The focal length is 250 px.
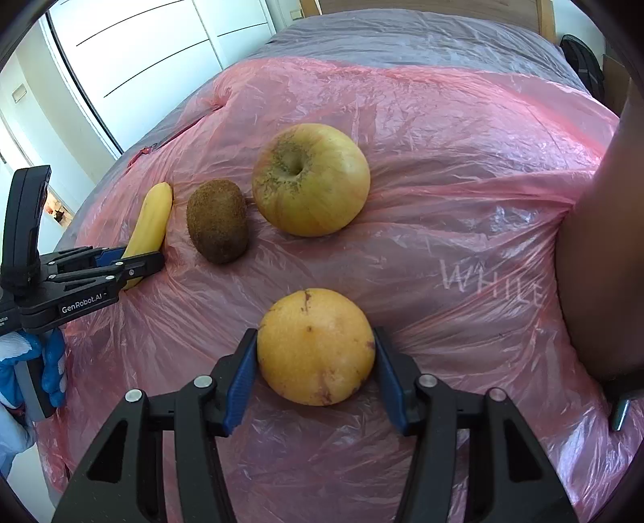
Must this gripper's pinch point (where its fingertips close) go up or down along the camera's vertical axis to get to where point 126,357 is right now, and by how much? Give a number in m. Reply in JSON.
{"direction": "down", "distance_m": 0.021}

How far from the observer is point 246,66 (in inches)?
9.72

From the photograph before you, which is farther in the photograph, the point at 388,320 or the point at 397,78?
the point at 397,78

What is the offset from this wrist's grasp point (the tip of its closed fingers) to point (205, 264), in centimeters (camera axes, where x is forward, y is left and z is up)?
(2.4, 7.3, 4.0)

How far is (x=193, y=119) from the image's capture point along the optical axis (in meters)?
0.372

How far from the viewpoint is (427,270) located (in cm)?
11.4

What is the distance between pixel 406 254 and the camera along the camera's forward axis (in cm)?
12.1

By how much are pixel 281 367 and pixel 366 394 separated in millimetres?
39

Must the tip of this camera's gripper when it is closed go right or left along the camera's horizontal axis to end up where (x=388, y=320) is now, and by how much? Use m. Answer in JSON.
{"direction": "right", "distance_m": 0.033}

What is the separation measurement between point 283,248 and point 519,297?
13.5 cm

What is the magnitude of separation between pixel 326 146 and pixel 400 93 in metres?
0.157

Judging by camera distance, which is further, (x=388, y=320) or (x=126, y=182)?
(x=126, y=182)

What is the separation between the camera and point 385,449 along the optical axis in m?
0.076

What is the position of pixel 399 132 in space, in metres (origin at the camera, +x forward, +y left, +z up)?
(0.156, -0.064, 0.102)

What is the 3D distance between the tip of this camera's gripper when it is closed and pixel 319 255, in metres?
0.045

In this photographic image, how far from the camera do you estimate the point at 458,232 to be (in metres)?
0.117

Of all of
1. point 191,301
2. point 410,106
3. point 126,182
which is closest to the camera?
point 191,301

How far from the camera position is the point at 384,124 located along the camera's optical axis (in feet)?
0.538

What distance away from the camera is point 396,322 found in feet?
0.351

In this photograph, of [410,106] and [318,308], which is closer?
[318,308]

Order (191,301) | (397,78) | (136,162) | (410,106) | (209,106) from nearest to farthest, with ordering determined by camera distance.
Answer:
(191,301)
(410,106)
(397,78)
(136,162)
(209,106)

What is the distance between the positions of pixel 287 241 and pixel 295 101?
0.159 m

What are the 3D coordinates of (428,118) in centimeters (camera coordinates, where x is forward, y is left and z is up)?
(15.7, -9.2, 12.2)

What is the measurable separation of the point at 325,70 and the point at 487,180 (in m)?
0.262

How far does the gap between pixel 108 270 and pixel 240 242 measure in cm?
10.4

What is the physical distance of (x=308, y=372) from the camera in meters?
0.087

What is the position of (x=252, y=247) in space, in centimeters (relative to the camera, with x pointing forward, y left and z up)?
(15.3, 3.9, 1.4)
